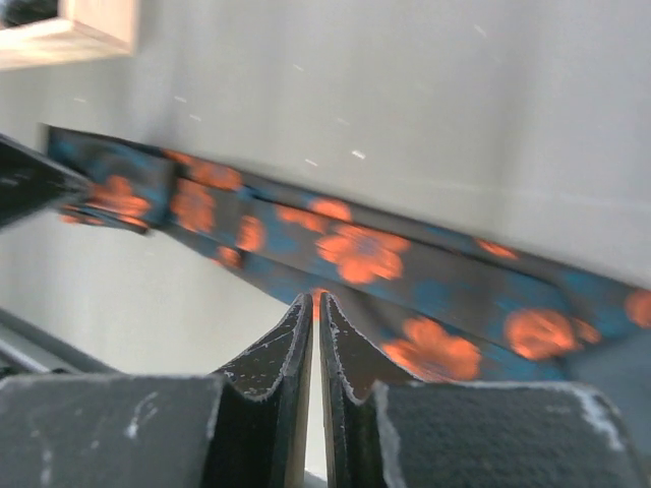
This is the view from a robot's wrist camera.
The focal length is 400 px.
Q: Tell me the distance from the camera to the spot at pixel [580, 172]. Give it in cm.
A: 16.3 cm
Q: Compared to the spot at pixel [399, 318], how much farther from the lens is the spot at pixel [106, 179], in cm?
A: 6.8 cm
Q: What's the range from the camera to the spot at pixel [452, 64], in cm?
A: 18.7 cm
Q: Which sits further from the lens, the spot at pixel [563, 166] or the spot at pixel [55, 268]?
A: The spot at pixel [55, 268]
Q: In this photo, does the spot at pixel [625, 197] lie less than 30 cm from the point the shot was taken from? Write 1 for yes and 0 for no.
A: 1
